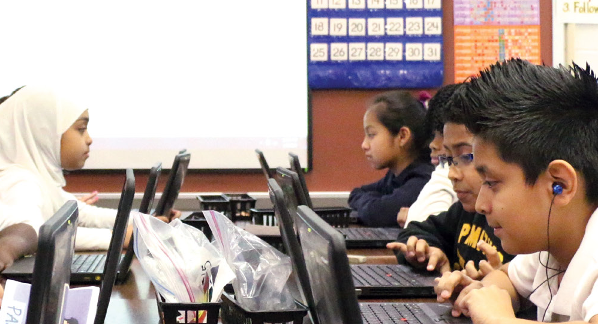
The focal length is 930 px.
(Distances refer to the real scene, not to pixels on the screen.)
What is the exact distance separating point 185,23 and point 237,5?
10.3 inches

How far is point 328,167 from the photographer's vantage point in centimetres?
451

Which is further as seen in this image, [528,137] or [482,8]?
[482,8]

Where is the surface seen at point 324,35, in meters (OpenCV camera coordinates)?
(0.11, -0.60, 4.50)

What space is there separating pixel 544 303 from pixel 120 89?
307 cm

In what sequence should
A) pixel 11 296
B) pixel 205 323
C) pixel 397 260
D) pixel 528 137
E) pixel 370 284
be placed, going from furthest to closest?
pixel 397 260 → pixel 370 284 → pixel 528 137 → pixel 205 323 → pixel 11 296

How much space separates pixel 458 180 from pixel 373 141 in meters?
1.73

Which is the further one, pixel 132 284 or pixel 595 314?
pixel 132 284

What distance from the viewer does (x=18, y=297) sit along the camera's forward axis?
120 cm

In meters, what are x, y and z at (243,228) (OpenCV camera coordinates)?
(-0.17, 0.20, 2.79)

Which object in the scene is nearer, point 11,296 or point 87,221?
point 11,296

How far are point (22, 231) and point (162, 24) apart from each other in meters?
1.97

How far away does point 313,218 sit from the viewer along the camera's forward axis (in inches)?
34.3

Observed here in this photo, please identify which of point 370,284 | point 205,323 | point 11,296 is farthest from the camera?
point 370,284

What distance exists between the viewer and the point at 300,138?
4.49 metres

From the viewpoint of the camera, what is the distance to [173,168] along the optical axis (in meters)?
2.73

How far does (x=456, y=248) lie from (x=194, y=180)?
206 centimetres

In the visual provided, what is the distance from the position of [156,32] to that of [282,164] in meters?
0.87

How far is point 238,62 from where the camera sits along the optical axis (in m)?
4.48

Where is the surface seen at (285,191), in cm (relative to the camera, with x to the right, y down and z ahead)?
(-3, 5, 170)

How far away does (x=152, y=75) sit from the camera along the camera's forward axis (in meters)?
4.46

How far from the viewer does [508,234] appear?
1.67 m

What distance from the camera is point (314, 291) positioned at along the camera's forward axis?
3.64 ft
